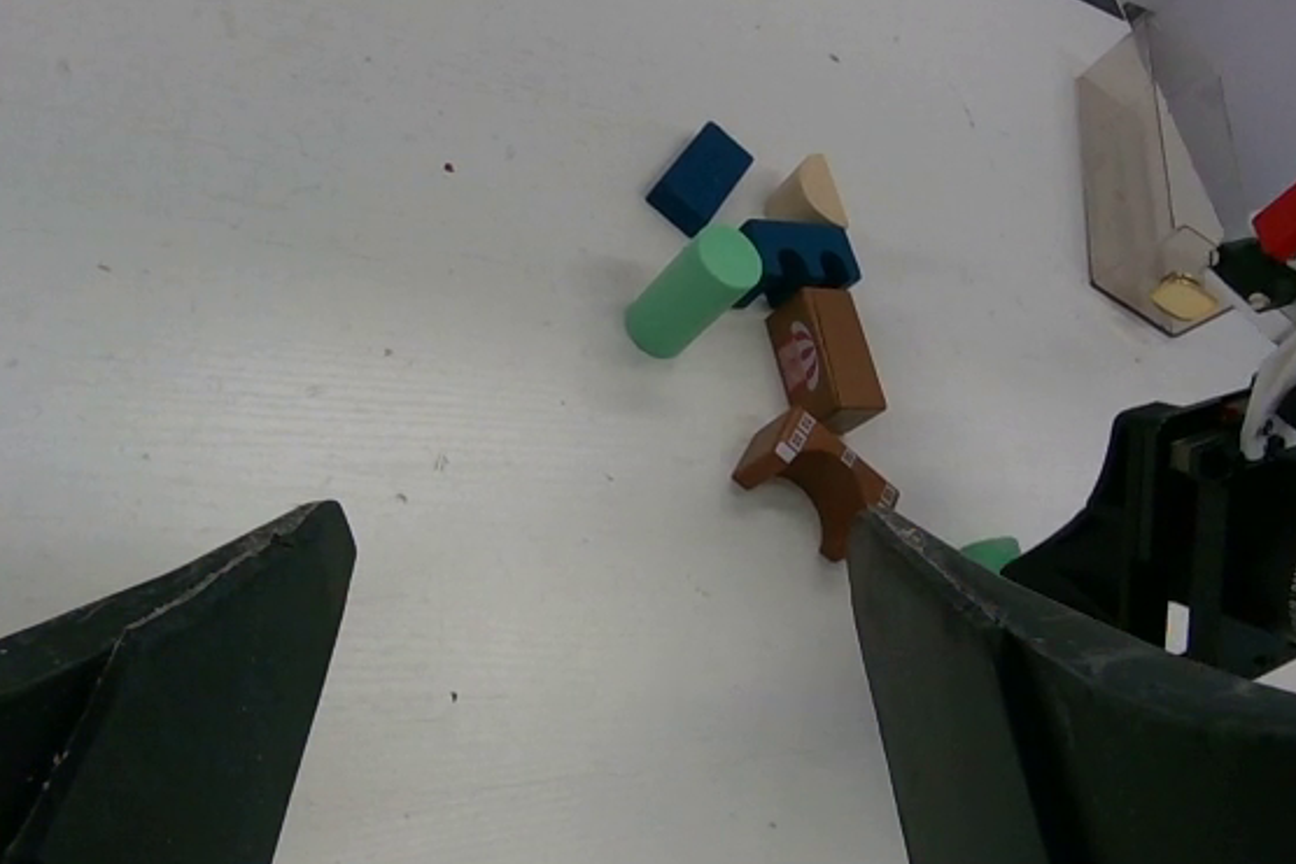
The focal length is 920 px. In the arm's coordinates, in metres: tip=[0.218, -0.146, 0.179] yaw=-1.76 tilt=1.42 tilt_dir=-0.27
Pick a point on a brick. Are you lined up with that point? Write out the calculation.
Brick: pixel (826, 352)
Spot straight below the gripper: (346, 713)
Gap right in the image ≈ 0.170 m
Gap up in the image ≈ 0.163 m
Image right, in the arm's axes = (cos(yaw), sin(yaw)) = (cos(-1.76), sin(-1.76)) = (-0.188, -0.982)
Image up, in the arm's axes = (-sin(yaw), cos(yaw)) = (0.982, -0.188)
Move = gap right * image right + gap up * image up = 0.170 * (-0.188, -0.982) + 0.163 * (0.982, -0.188) = (0.128, -0.198) m
Goal = tip + move = (0.218, -0.146) + (0.128, -0.198) = (0.346, -0.344) m
Length of the move = sqrt(0.128^2 + (-0.198)^2) = 0.236 m
Lined up (within 0.02 m)? 0.236 >= 0.02, so no
